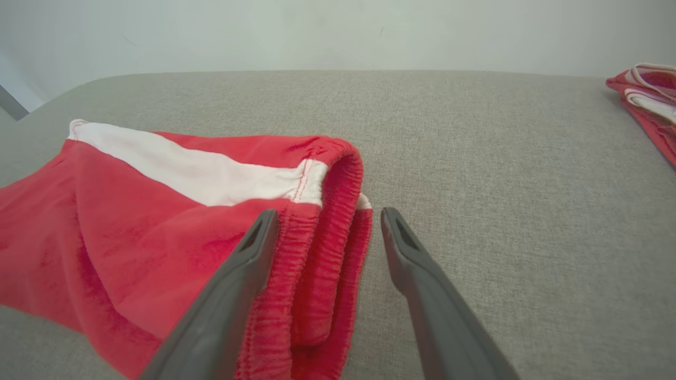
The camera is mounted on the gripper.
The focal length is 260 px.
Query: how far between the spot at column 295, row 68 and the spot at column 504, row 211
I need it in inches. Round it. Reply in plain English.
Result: Roughly 19 inches.
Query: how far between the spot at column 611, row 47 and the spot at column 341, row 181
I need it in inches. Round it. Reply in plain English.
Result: Roughly 20 inches.
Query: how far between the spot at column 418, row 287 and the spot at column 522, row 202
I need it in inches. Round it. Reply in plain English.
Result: Roughly 5 inches.
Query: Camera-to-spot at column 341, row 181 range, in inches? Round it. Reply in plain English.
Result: Somewhere near 5 inches.
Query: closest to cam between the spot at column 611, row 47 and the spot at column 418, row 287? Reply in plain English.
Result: The spot at column 418, row 287.
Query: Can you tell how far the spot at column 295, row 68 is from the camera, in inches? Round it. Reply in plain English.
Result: 20 inches.
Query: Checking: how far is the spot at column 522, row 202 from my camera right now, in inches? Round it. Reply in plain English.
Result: Maybe 6 inches.
